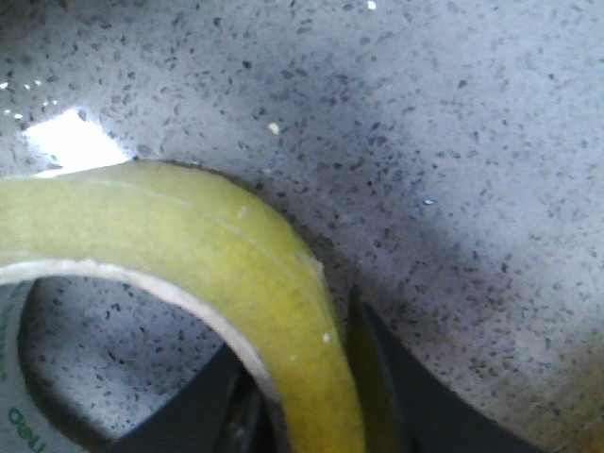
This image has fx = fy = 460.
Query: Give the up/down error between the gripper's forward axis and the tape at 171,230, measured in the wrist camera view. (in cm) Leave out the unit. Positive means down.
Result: -4.0
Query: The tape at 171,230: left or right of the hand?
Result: left
